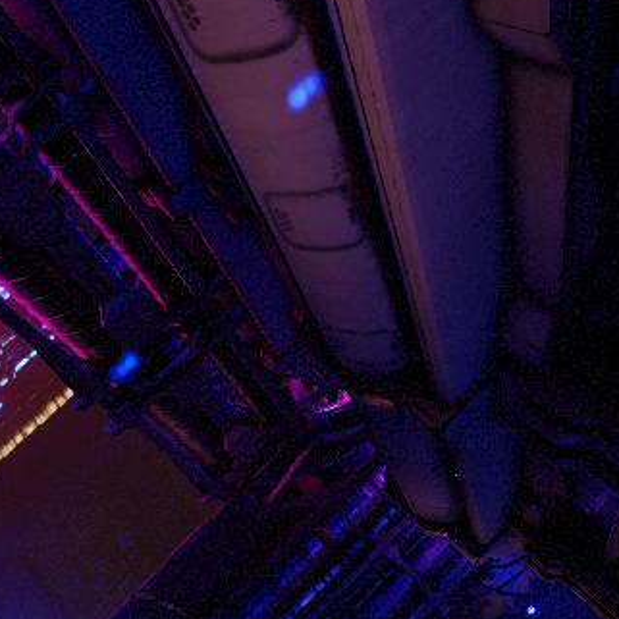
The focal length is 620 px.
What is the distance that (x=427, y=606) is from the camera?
2116 cm

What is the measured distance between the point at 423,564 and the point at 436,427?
17.9 m

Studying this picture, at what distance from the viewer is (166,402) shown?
1127cm

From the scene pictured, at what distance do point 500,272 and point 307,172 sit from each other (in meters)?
1.89

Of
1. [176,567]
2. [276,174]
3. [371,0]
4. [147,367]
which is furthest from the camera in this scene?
[176,567]

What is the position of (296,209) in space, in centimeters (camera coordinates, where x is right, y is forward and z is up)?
(-12, 410, 68)

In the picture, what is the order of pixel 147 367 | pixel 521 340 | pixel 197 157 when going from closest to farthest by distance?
pixel 521 340, pixel 197 157, pixel 147 367

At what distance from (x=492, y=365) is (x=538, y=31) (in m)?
3.43

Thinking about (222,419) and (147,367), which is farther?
(222,419)

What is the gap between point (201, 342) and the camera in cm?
1040

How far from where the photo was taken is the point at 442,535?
34.0ft

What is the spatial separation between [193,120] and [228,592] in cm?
1918

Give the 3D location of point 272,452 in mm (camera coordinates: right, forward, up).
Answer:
(-1035, 15461, -3389)

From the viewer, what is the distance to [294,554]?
23394 mm

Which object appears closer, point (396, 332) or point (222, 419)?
point (396, 332)

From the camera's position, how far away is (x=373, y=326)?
210 inches

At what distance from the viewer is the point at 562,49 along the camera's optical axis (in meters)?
2.93

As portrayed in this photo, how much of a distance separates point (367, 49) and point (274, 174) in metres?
1.27

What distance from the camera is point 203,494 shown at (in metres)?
13.2

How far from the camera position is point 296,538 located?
23.0m

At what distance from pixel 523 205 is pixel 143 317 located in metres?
6.14

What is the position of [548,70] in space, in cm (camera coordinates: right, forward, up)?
(115, 320, 120)
